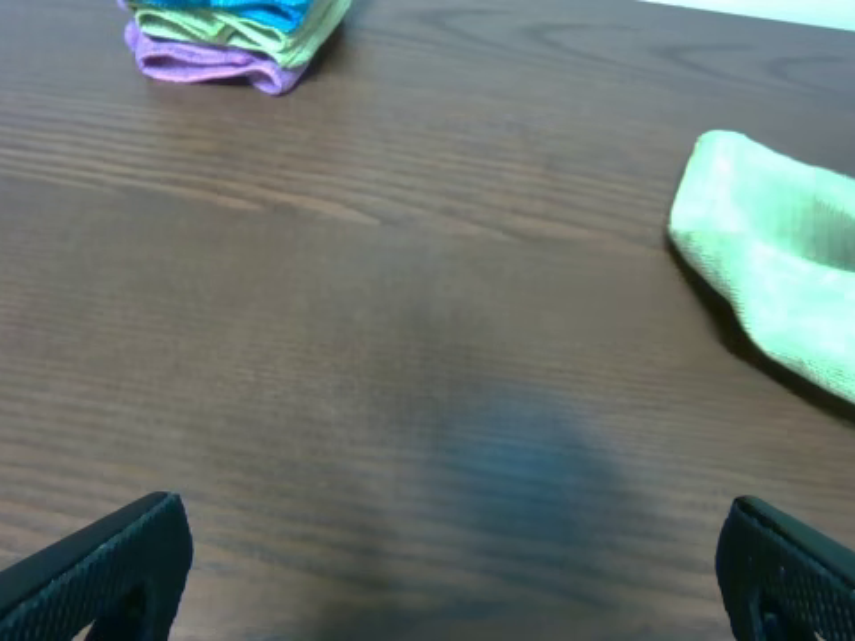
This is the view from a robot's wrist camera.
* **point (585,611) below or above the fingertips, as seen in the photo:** below
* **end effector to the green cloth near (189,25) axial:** 31.2 cm
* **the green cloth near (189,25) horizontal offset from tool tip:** left: 15.5 cm
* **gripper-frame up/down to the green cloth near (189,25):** up: 8.0 cm
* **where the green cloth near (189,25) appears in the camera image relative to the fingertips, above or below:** above
